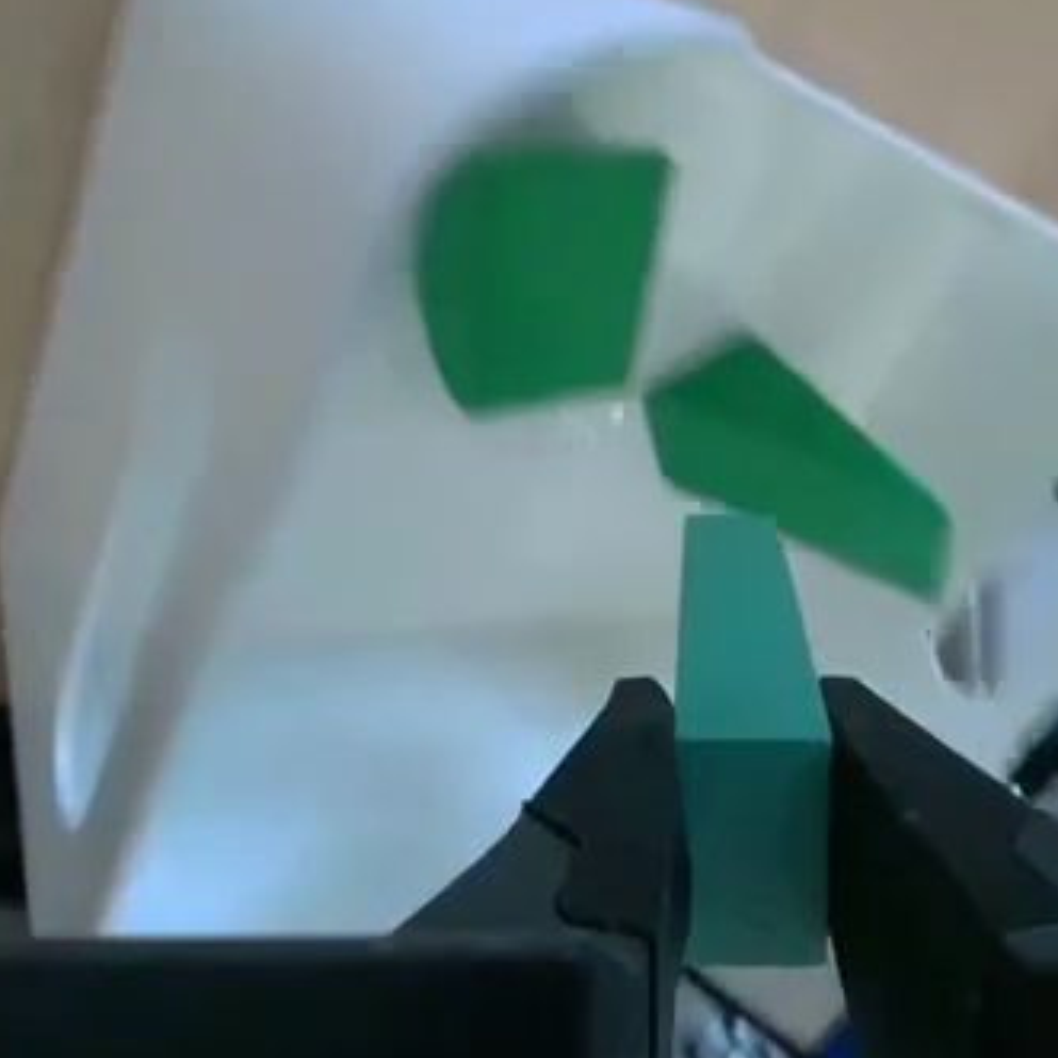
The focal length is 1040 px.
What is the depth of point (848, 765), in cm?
8.3
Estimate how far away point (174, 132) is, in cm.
12.6
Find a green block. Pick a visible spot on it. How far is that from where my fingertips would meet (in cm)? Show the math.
Where the fingertips would meet: pixel (727, 732), depth: about 11.0 cm
Green block: pixel (743, 733), depth: about 8.6 cm
Forward = object depth - fingertip depth = 8.6 - 11.0 = -2.4 cm
Right of the fingertips: about -0.1 cm
Down from the fingertips: about -0.4 cm
Straight-line distance = sqrt(forward^2 + right^2 + down^2) = sqrt((-2.4)^2 + (-0.1)^2 + (-0.4)^2) = 2.4 cm
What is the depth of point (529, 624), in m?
0.214
